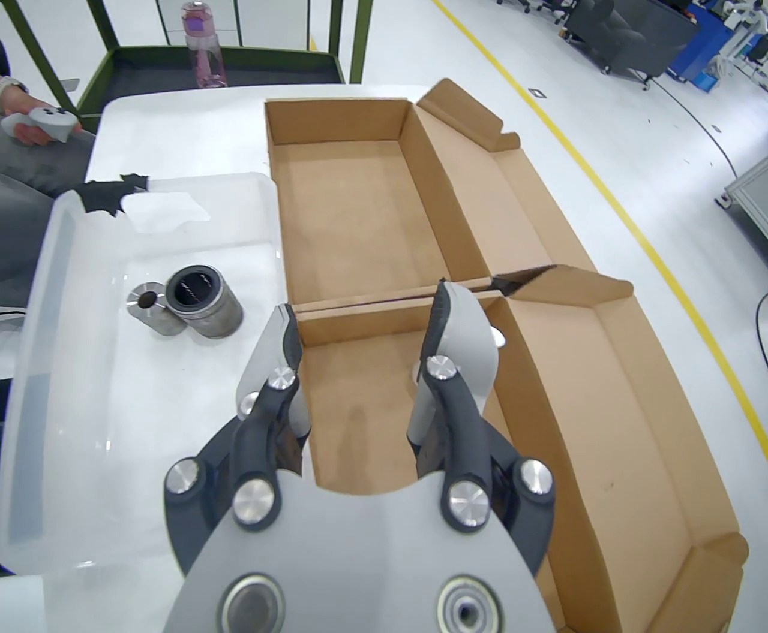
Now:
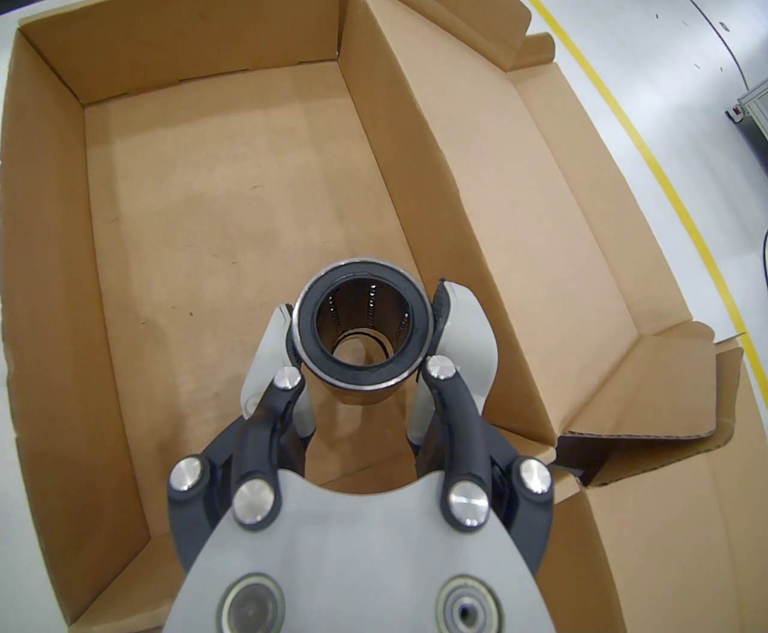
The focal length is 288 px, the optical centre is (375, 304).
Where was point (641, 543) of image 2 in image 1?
[539, 343]
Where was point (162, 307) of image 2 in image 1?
[308, 232]
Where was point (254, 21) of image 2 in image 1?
[364, 119]
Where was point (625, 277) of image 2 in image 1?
[559, 263]
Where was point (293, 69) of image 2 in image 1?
[376, 143]
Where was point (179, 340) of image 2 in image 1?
[315, 246]
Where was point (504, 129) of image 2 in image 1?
[481, 176]
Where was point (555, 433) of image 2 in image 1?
[488, 275]
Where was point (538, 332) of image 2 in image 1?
[484, 243]
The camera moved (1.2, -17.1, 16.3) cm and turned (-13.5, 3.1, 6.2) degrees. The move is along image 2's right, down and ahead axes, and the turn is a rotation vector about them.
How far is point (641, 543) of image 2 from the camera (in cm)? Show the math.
Match in image 1: (539, 343)
Lens distortion: too large to triangulate
Estimated depth ≈ 13.1 cm
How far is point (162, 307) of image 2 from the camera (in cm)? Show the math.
Match in image 1: (308, 232)
Lens distortion: small
Corrected for the turn = (308, 232) rotated by (13.5, -3.1, -6.2) degrees = (272, 162)
Disparity in y = 162 - 307 = -145 px
Pixels from centre = 162 - 304 = -142 px
Depth = (focal length × move down - pixels from centre × move ahead) / disparity = (288 × (-17.1) - (-142) × 16.3) / (-145) = (-4924.8 - (-2314.6)) / (-145) = -2610.2 / (-145) = 18.0 cm
